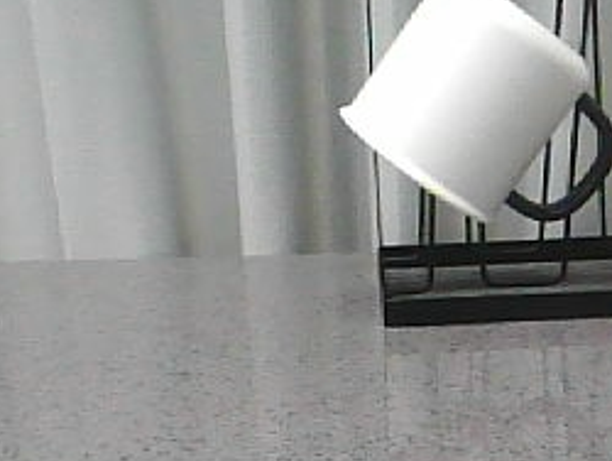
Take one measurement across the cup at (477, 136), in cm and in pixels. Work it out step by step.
Physical span ≈ 8.6 cm
Edge pixels: (437, 193), (552, 34)
Apparent span = √((552 - 437)² + (193 - 34)²) = 196 px
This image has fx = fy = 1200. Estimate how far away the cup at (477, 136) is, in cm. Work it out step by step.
Distance from the camera = focal length · physical span / apparent span = 1200 · 8.6 / 196 = 52.7 cm
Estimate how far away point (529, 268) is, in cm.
71.9
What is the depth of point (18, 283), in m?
0.740
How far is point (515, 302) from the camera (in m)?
0.609
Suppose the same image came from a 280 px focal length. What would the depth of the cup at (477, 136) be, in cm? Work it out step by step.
Distance from the camera = focal length · physical span / apparent span = 280 · 8.6 / 196 = 12.3 cm
